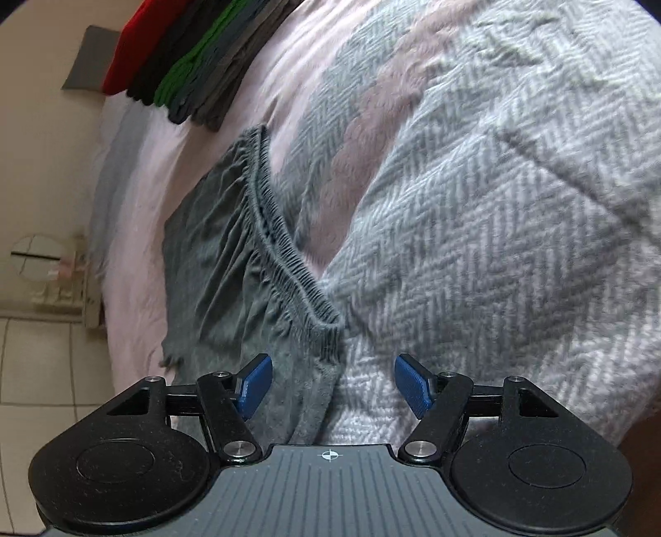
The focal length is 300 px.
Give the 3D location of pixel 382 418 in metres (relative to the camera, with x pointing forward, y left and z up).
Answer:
(0.161, -0.030, -0.079)

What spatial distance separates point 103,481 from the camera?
36 millimetres

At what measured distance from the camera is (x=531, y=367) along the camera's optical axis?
0.338 ft

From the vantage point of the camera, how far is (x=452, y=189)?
0.140m

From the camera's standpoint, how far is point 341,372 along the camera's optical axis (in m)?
0.182

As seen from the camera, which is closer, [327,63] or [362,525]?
[362,525]

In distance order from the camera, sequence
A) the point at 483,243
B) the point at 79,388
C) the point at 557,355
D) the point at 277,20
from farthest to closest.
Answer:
the point at 79,388 > the point at 277,20 > the point at 483,243 > the point at 557,355

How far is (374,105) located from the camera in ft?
0.613

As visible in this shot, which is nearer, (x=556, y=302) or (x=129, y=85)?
(x=556, y=302)

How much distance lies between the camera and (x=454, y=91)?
14.4 centimetres

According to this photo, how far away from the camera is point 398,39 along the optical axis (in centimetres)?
17.2

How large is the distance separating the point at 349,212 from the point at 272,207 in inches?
3.48

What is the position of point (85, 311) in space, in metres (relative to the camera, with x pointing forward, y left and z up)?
(1.694, 1.769, -0.232)

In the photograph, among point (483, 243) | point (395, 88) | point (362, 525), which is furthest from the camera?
point (395, 88)

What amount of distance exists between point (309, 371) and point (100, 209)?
5.127 feet

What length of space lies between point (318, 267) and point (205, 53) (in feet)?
1.335

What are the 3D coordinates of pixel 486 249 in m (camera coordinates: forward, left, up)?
(0.124, -0.070, 0.013)

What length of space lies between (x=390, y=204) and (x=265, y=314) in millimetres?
135

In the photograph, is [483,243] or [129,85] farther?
[129,85]

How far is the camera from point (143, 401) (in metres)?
0.076

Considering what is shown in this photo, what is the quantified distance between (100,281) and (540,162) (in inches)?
70.83

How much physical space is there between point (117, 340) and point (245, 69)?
92.9cm

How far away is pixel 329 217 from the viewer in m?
0.227
